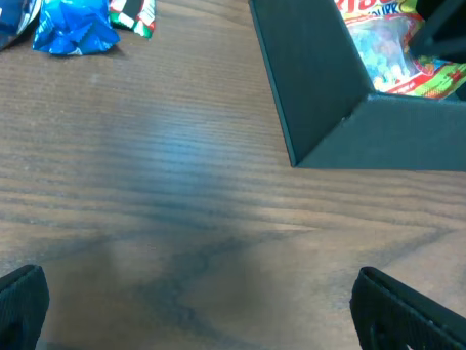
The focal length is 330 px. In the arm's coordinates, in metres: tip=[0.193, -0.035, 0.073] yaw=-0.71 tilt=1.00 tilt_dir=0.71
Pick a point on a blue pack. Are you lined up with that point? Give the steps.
Blue pack: pixel (6, 9)
Going straight down, the gripper lands at: (155, 315)
Offset right in the picture ≈ -0.109 m
Offset up in the picture ≈ 0.166 m
Picture right, in the arm's axes = (cos(yaw), sin(yaw)) = (cos(-0.71), sin(-0.71)) = (0.758, -0.652)
Picture up, in the arm's axes = (-sin(yaw), cos(yaw)) = (0.652, 0.758)
Move = offset right × picture right + offset up × picture up = -0.109 × (0.758, -0.652) + 0.166 × (0.652, 0.758) = (0.026, 0.197) m
Goal = tip + move = (0.193, -0.035) + (0.026, 0.197) = (0.219, 0.162) m
Length of the move = √(0.026² + 0.197²) = 0.199 m
Lined up (within 0.02 m)? 0.199 ≥ 0.02, so no
